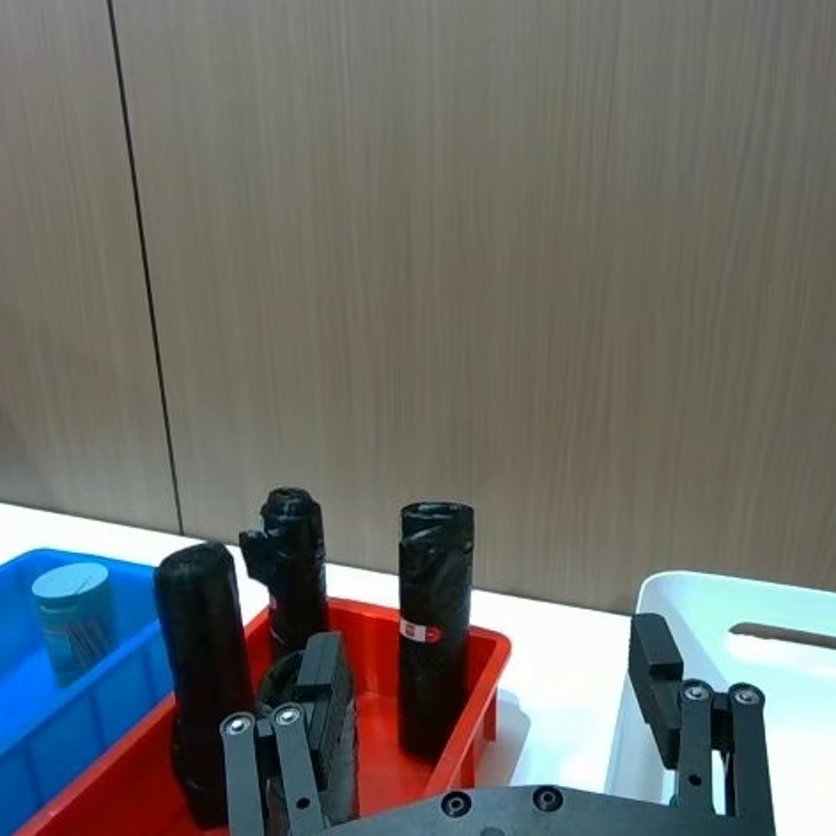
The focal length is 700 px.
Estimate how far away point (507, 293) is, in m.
0.563
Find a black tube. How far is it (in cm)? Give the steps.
Location: (436, 544)
Opposite edges: (401, 630), (466, 630)
Size in pixels = 466 - 401 = 65 px
Real size: about 4.1 cm
Depth = focal length * real size / size in pixels = 700 * 4.1 / 65 = 44.2 cm
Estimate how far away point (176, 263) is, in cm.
64.8
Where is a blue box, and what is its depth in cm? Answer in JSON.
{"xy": [32, 734], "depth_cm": 37.9}
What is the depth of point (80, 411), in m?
0.735
